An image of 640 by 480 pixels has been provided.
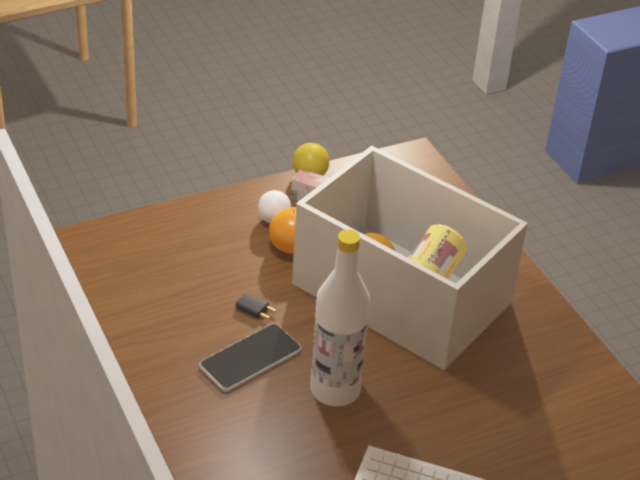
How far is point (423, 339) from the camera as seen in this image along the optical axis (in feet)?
6.64

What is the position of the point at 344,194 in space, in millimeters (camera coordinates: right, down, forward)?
(40, -74, 2152)

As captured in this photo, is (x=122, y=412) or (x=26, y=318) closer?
(x=122, y=412)

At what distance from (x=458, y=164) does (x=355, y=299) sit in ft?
6.38

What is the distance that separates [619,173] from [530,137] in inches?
11.10

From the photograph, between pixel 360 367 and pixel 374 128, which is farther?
pixel 374 128

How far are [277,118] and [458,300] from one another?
1.99 m

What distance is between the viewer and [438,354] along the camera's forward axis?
2.02m

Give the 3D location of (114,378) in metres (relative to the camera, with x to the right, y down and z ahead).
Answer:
(-0.264, 0.178, 1.689)

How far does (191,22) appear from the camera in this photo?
4.22 metres

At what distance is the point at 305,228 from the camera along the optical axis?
2.07m

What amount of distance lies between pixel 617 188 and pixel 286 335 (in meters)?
1.88

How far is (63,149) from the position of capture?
368.1 cm

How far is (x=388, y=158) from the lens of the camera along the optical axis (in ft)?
7.06

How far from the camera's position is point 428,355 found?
2.04 meters

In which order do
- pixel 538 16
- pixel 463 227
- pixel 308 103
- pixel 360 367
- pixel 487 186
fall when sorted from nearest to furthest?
pixel 360 367
pixel 463 227
pixel 487 186
pixel 308 103
pixel 538 16

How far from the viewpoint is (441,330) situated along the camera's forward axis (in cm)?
198.7
